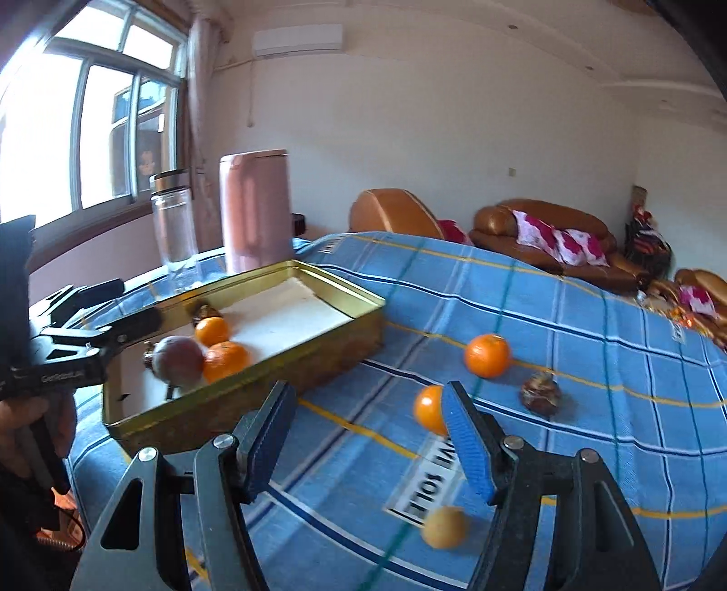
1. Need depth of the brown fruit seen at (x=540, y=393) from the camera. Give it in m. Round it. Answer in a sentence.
The estimated depth of the brown fruit seen at (x=540, y=393) from the camera is 0.20 meters.
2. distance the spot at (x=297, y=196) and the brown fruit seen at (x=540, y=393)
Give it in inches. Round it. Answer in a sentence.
The distance from the spot at (x=297, y=196) to the brown fruit seen at (x=540, y=393) is 99 inches.
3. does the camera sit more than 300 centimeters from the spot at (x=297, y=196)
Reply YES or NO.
NO
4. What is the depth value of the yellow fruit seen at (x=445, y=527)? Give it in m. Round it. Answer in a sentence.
The yellow fruit seen at (x=445, y=527) sits 0.11 meters from the camera.
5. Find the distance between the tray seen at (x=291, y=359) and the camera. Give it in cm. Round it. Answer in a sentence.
Relative to the camera, the tray seen at (x=291, y=359) sits at a depth of 21 centimeters.
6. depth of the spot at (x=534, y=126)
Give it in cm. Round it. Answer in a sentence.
The spot at (x=534, y=126) is at a depth of 205 centimeters.
